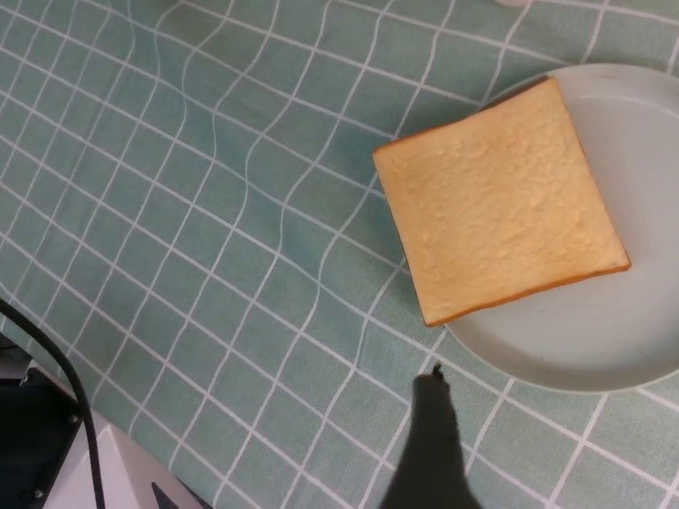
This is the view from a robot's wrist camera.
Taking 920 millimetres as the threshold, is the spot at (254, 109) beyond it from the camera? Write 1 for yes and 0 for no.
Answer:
0
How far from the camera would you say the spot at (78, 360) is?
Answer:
It's 54.3 centimetres away.
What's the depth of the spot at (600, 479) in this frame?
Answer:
It's about 33.9 centimetres away.
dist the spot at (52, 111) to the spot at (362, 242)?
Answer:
Estimated: 36.9 centimetres.
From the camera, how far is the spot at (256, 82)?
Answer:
Around 52.9 centimetres.
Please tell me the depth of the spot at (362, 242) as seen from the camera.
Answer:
The depth is 44.5 centimetres.
